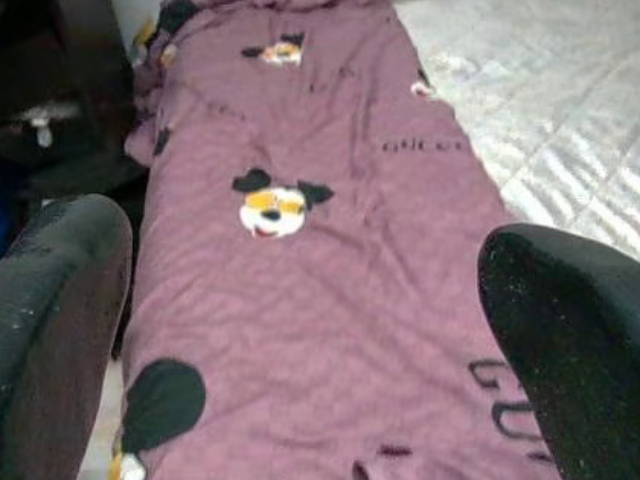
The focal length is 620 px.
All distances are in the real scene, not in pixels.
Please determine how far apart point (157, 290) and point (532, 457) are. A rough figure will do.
0.40 metres
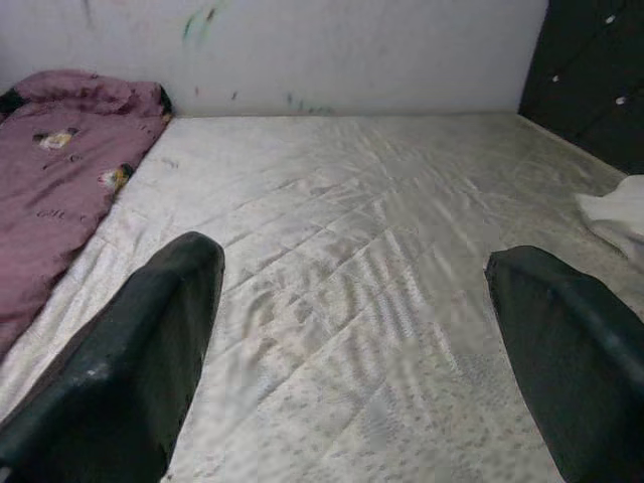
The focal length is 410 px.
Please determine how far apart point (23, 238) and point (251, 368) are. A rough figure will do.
0.51 metres
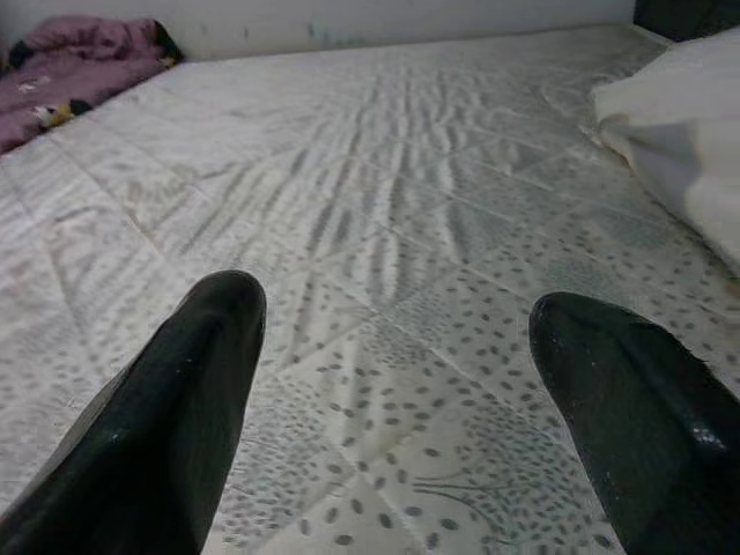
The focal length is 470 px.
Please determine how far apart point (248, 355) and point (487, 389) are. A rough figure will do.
0.25 metres
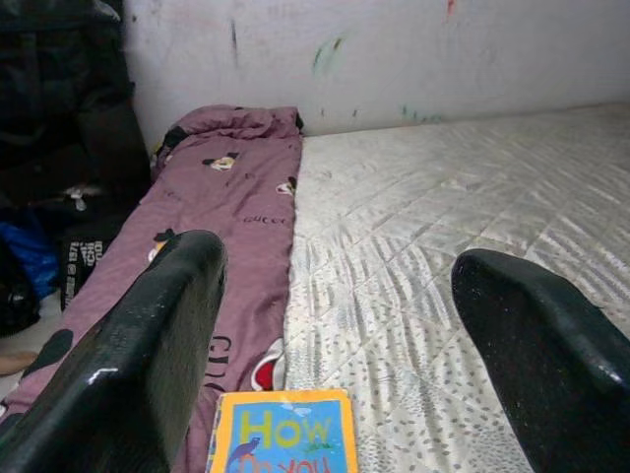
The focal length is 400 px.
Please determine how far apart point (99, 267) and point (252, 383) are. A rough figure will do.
0.49 metres
